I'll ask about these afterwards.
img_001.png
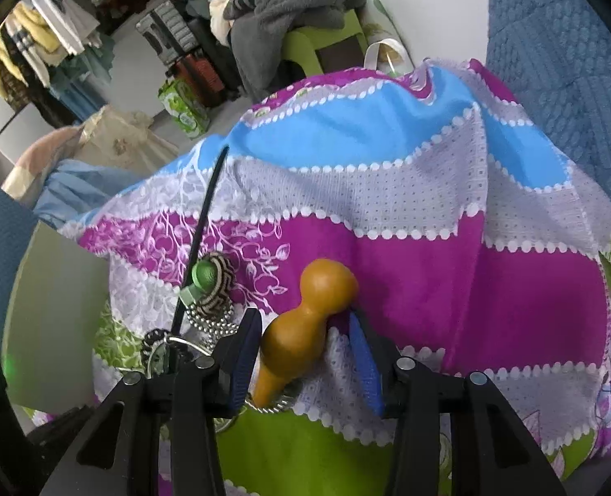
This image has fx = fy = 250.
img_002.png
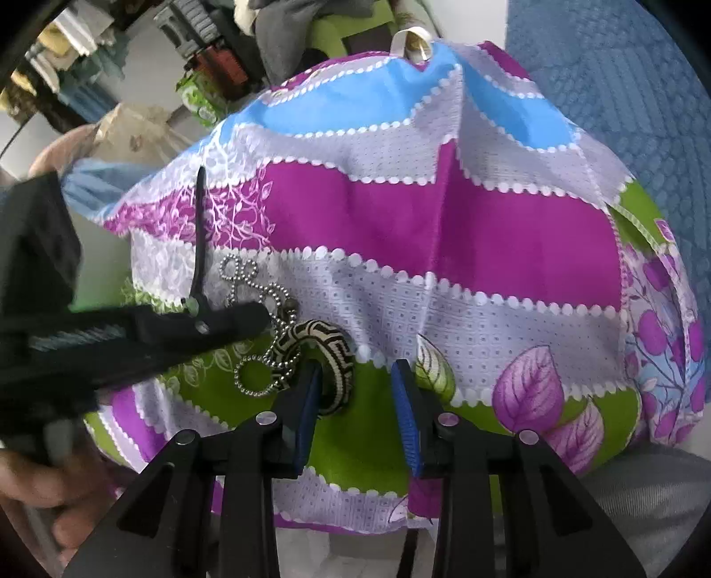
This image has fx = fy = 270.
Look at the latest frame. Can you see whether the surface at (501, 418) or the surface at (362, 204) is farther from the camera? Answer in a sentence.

Depth comparison of the surface at (501, 418) and the surface at (362, 204): the farther is the surface at (362, 204).

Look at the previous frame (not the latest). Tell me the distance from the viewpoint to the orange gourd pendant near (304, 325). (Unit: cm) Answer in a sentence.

The orange gourd pendant near (304, 325) appears at a camera distance of 10.4 cm.

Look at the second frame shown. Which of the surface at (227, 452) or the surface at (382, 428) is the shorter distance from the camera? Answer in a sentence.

Of the surface at (227, 452) and the surface at (382, 428), nearest the camera position is the surface at (227, 452).

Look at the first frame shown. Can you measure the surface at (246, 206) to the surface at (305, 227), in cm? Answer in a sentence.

The surface at (246, 206) and the surface at (305, 227) are 6.1 cm apart.

